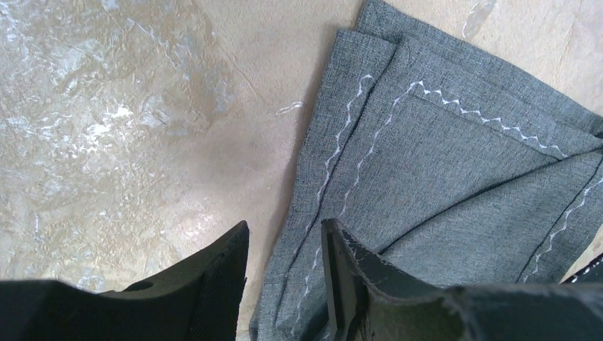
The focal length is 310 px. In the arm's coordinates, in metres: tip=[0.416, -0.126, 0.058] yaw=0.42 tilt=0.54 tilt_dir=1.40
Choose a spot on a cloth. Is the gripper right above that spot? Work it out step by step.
Cloth: pixel (451, 154)
Going straight down, the gripper lands at: (269, 187)
Offset right in the image ≈ 0.139 m
Offset up in the image ≈ 0.006 m
Image right, in the arm's axes = (cos(yaw), sin(yaw)) = (cos(0.42), sin(0.42)) = (0.913, 0.408)
Image up, in the arm's axes = (-sin(yaw), cos(yaw)) = (-0.408, 0.913)
Move = offset right × image right + offset up × image up = 0.139 × (0.913, 0.408) + 0.006 × (-0.408, 0.913) = (0.124, 0.062) m
Target = tip + move = (0.416, -0.126) + (0.124, 0.062) = (0.540, -0.064) m
Distance to move = √(0.124² + 0.062²) = 0.139 m
Lined up (within 0.02 m)? 0.139 ≥ 0.02, so no
